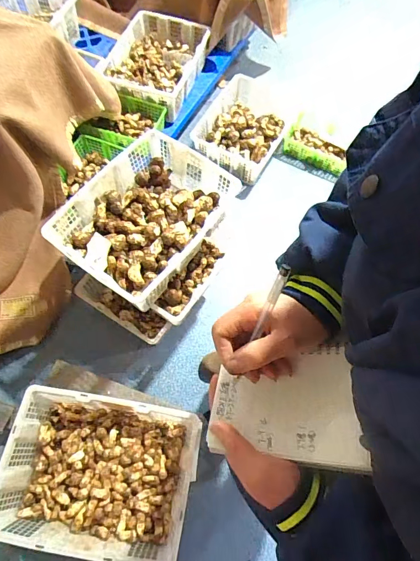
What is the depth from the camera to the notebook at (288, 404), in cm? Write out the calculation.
Edges: (206, 434), (362, 433)
Actual span across the line of sight ~ 15.0 cm
Span in the image = sqrt((362 - 206)**2 + (434 - 433)**2) = 156 px
Focal length ~ 360 px
Distance from the camera = focal length * actual span / span in the image = 360 * 15.0 / 156 = 34.6 cm
